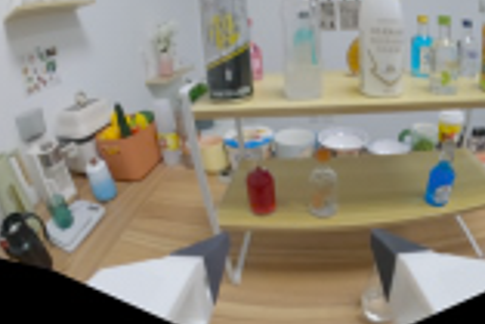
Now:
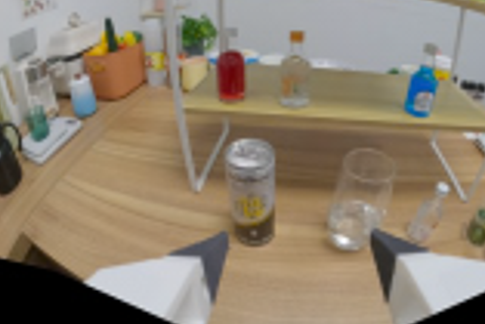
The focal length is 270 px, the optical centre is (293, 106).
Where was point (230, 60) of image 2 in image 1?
[259, 179]
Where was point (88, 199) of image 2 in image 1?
hidden
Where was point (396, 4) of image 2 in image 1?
hidden
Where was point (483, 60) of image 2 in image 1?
out of view
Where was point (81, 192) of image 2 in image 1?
hidden
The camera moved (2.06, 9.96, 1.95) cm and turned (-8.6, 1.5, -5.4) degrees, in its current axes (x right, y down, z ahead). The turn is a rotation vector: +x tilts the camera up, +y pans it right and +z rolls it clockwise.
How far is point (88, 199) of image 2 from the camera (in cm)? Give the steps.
Same point in image 1: hidden, so can't triangulate
Estimated depth ≈ 34.8 cm
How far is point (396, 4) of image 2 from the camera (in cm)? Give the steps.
Same point in image 1: hidden, so can't triangulate
Estimated depth ≈ 193.5 cm
